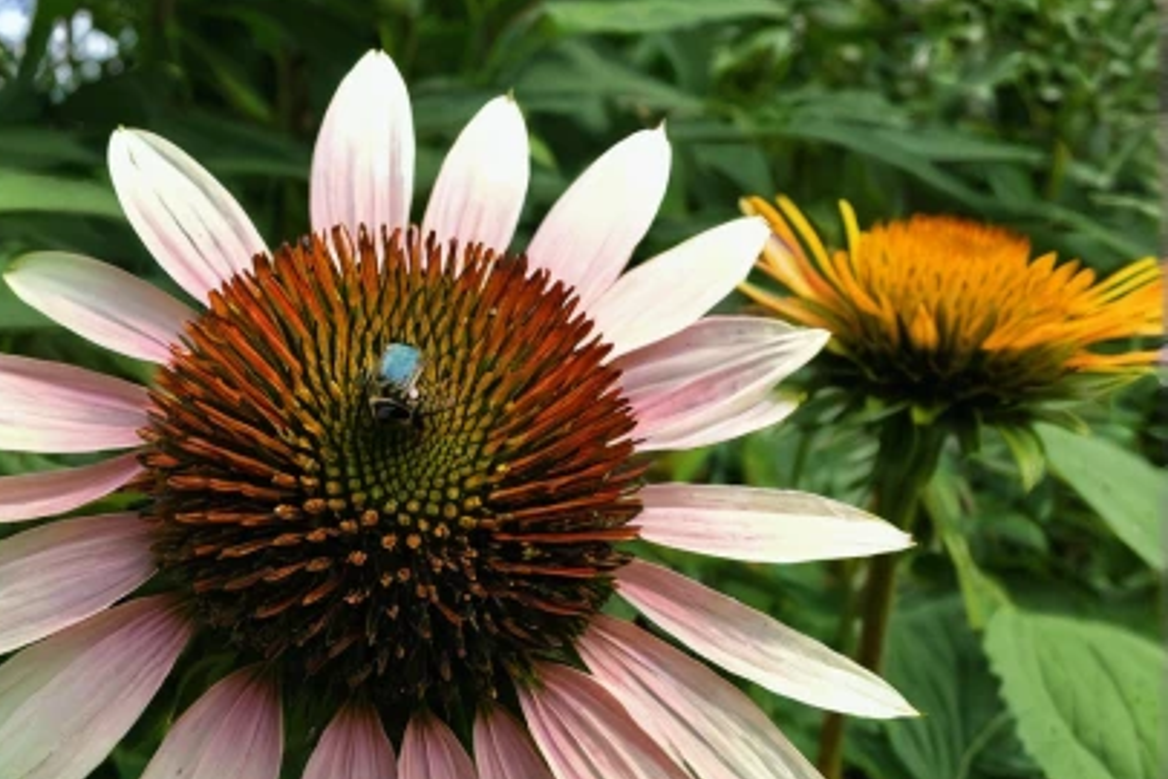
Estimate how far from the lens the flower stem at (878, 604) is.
35.0 cm
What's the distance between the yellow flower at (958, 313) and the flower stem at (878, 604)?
4.8 cm
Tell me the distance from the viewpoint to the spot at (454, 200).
30.9 cm
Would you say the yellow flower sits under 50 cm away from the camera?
Yes
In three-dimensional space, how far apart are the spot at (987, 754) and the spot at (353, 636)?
19.8 cm
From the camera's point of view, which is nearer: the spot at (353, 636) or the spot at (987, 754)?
The spot at (353, 636)
